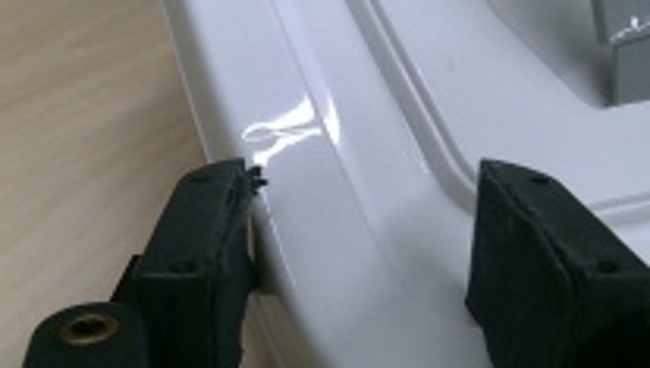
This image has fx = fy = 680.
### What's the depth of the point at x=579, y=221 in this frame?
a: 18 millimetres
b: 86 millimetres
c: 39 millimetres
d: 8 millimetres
b

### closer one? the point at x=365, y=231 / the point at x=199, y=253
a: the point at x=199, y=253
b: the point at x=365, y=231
a

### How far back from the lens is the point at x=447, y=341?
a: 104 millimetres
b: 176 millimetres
a

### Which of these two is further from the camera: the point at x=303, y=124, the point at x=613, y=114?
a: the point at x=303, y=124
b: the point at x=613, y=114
b

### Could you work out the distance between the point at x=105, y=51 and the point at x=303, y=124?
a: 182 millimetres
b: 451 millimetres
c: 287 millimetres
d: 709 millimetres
a

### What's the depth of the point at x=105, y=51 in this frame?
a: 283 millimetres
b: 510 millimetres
a

